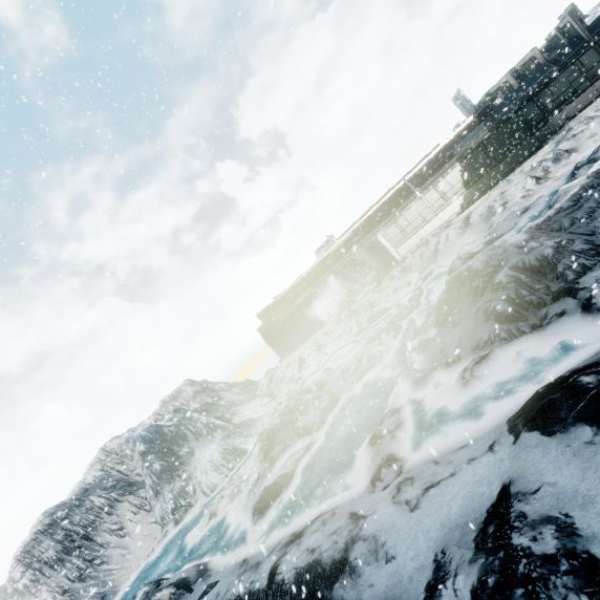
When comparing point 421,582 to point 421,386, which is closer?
point 421,582

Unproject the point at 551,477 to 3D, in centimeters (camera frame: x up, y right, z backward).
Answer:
(-244, 344, -458)

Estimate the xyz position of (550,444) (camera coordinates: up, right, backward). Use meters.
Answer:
(-2.19, 3.78, -5.07)

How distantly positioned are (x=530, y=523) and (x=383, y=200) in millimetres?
27005

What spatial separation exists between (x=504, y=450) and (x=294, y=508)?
23.3ft

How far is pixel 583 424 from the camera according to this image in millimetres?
4846

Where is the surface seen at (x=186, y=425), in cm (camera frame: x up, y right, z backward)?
(-901, -816, -2362)

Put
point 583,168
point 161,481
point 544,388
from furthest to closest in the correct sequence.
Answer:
point 161,481, point 583,168, point 544,388

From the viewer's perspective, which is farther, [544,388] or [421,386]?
[421,386]

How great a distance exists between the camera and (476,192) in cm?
2372

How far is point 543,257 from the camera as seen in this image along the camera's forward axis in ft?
29.9

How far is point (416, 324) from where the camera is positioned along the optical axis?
15473 millimetres

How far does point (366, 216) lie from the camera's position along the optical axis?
29.2m

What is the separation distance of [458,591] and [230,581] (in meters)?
7.14

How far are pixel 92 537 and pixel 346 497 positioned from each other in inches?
704

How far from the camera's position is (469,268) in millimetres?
11606

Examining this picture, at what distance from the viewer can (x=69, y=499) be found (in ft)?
65.2

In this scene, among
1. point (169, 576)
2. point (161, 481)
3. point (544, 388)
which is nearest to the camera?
point (544, 388)

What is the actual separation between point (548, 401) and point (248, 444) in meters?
16.7

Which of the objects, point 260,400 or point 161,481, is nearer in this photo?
point 161,481

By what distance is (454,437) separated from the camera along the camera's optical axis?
754 cm

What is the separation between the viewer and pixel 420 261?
2350cm

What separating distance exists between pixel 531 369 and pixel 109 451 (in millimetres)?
27493
